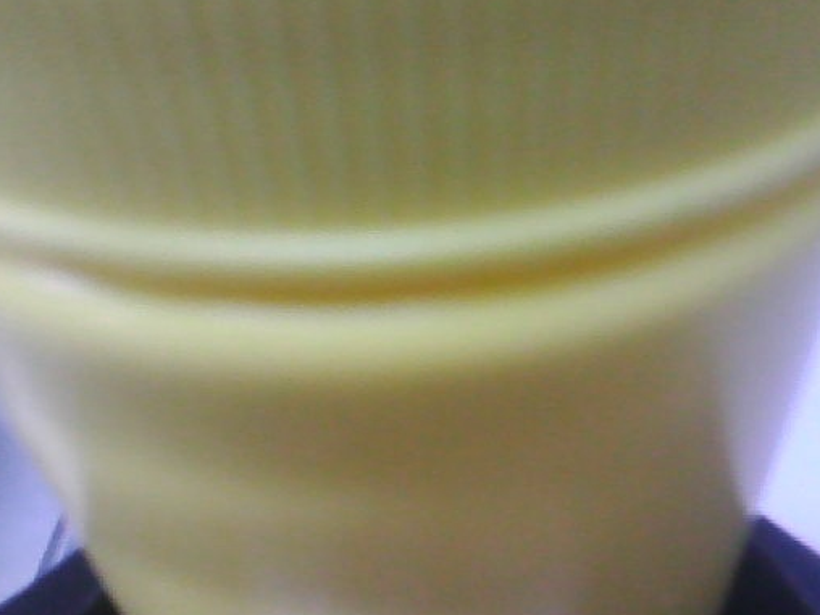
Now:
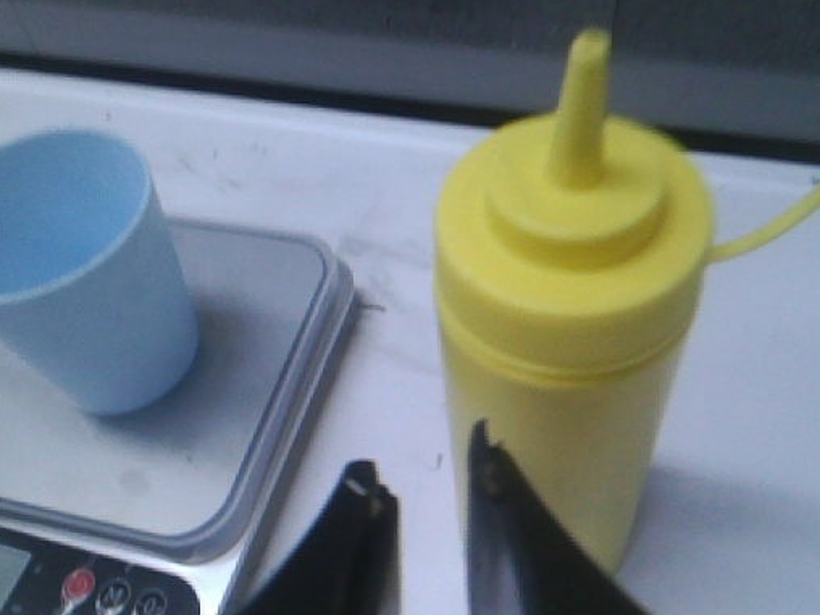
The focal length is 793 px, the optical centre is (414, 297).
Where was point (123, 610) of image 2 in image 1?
out of view
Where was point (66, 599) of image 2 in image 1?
out of view
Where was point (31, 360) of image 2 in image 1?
out of view
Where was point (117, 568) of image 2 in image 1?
out of view
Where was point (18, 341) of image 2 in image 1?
out of view
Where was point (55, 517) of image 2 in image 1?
out of view
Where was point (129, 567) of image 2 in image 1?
out of view
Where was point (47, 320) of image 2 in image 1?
out of view
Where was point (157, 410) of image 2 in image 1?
out of view
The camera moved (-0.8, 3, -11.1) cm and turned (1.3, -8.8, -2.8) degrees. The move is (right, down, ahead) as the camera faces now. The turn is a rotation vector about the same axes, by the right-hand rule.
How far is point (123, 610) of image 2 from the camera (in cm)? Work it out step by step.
Match in image 1: out of view, so can't triangulate
Estimated depth ≈ 27.2 cm
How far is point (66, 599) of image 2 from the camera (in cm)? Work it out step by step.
Match in image 1: out of view, so can't triangulate
Estimated depth ≈ 27.6 cm
